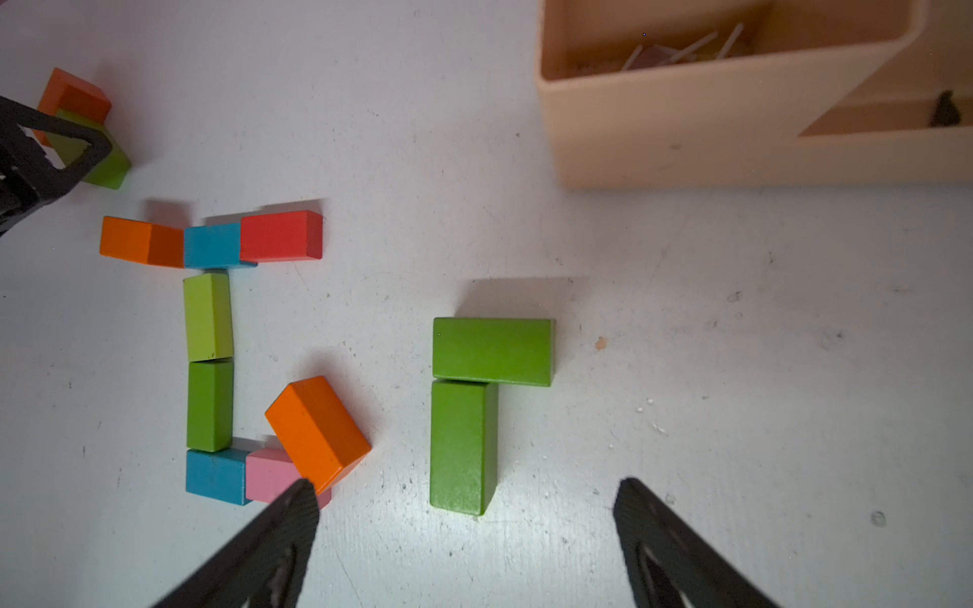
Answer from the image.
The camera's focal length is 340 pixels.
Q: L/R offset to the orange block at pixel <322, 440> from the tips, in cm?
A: Just about 8.8 cm left.
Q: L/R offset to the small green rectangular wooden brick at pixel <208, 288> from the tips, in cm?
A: Just about 19.7 cm left.
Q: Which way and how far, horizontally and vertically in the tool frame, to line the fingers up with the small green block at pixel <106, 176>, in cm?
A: Move the gripper 32.9 cm left and 4.7 cm up.
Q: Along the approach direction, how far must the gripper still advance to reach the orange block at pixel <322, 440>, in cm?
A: Close to 8.3 cm.
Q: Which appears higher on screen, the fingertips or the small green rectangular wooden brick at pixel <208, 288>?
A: In the frame, the small green rectangular wooden brick at pixel <208, 288> appears higher than the fingertips.
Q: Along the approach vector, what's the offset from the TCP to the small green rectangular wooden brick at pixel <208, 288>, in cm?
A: Estimated 16.8 cm.
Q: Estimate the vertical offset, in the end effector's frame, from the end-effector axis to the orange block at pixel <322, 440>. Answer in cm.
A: For the arm to point straight at the orange block at pixel <322, 440>, its up/down shift in gripper coordinates is 6.9 cm down.
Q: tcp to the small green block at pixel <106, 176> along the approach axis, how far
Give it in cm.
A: Approx. 25.5 cm.
